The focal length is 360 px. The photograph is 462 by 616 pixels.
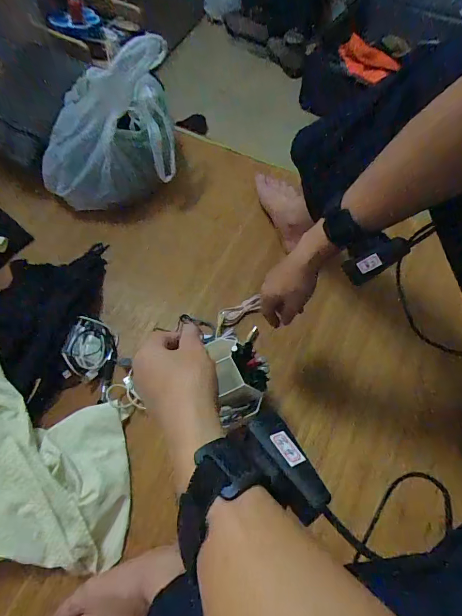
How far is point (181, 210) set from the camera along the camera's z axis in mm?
825

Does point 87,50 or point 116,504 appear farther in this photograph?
point 87,50

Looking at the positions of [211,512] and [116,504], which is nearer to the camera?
[211,512]

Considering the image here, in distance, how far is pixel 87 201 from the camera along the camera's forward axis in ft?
2.564

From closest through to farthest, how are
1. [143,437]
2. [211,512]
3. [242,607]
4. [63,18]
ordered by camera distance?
[242,607]
[211,512]
[143,437]
[63,18]

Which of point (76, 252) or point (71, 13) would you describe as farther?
point (71, 13)

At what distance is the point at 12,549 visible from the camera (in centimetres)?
51.0

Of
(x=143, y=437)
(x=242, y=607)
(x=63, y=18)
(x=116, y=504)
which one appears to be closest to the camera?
(x=242, y=607)

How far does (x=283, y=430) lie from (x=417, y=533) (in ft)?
1.466

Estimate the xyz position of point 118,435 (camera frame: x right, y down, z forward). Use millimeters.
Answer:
(-188, 213, 606)

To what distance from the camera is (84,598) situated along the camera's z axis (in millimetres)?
512

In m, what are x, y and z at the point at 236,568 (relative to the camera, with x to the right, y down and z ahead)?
(0.003, 0.121, 0.168)

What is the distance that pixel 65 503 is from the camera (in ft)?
1.755

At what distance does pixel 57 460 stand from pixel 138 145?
0.570 metres

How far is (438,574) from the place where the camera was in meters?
0.293

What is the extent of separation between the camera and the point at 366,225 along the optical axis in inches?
15.77

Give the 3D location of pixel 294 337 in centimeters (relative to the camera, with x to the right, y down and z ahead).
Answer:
(12.1, 5.6, 69.0)

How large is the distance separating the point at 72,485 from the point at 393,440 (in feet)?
1.742

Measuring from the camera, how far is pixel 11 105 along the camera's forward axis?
729 mm

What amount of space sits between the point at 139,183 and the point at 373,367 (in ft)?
1.966

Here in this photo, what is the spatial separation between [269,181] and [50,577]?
83.1cm

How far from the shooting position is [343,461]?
619 millimetres

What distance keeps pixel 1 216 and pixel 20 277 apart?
0.160 metres
